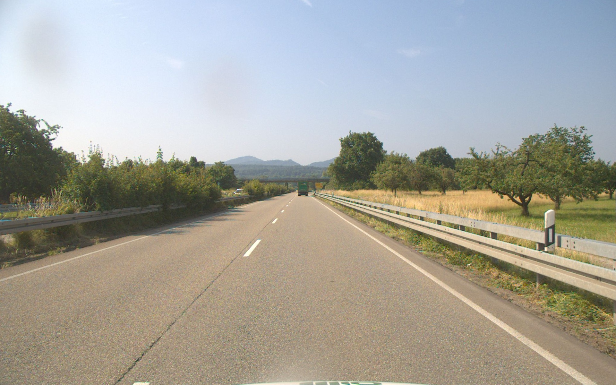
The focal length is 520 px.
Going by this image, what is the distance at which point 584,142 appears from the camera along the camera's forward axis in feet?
254

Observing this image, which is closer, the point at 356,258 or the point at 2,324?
the point at 2,324

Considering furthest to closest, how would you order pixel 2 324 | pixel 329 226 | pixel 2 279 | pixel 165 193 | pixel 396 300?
pixel 165 193 → pixel 329 226 → pixel 2 279 → pixel 396 300 → pixel 2 324

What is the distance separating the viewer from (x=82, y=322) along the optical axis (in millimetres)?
5921

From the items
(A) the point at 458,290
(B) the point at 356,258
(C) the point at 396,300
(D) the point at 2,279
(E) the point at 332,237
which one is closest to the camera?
(C) the point at 396,300

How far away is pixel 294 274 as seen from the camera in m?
9.39

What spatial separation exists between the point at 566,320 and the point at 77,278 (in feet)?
24.7

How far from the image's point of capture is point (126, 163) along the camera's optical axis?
21.4 m

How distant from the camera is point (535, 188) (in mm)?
39729

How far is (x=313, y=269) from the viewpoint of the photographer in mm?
9982

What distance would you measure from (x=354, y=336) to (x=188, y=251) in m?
7.99

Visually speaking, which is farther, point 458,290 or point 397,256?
point 397,256

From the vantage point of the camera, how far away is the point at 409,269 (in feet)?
33.1

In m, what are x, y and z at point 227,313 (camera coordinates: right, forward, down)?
(-1.05, 6.43, 1.47)

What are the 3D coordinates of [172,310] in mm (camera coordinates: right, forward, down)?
(-1765, 6517, 1448)

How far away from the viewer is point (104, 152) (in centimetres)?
1899

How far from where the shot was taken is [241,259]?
11.4 metres

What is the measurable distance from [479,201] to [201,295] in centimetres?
4619

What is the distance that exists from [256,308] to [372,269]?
12.6 ft

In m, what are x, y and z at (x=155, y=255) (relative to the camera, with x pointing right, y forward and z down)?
(-3.59, 11.80, 1.44)

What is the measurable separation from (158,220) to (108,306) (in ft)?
60.8

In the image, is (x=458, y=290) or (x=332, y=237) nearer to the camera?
(x=458, y=290)

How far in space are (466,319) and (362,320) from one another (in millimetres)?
1280
